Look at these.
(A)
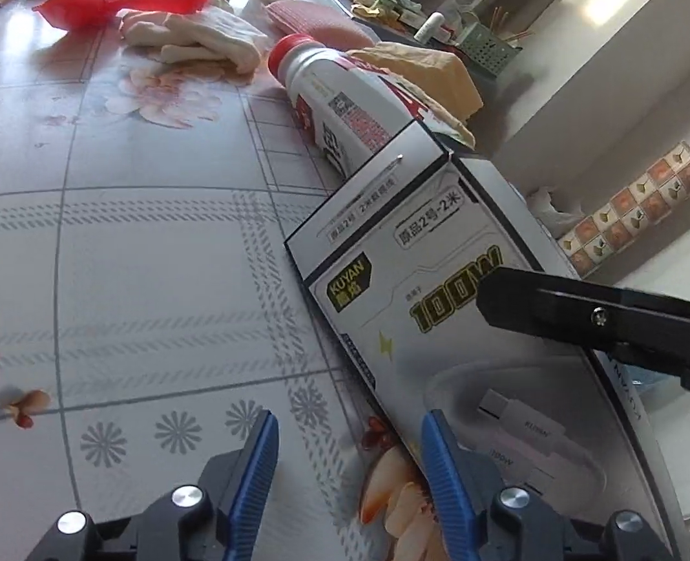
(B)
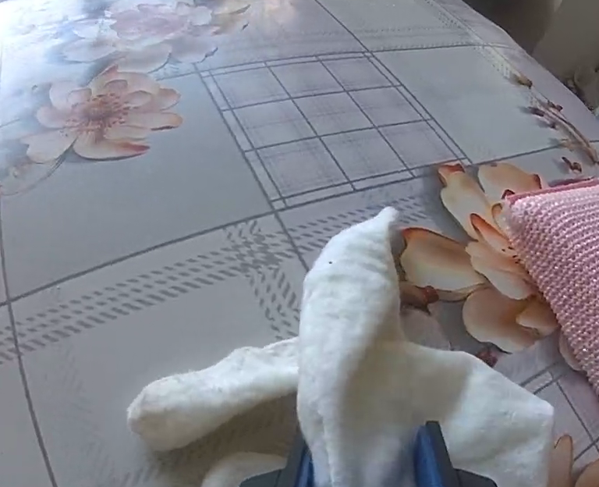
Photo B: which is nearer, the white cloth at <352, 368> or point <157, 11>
white cloth at <352, 368>
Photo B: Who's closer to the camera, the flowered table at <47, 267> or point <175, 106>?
flowered table at <47, 267>
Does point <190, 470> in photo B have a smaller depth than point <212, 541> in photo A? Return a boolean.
false
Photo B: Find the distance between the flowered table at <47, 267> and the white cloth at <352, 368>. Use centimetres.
10.8
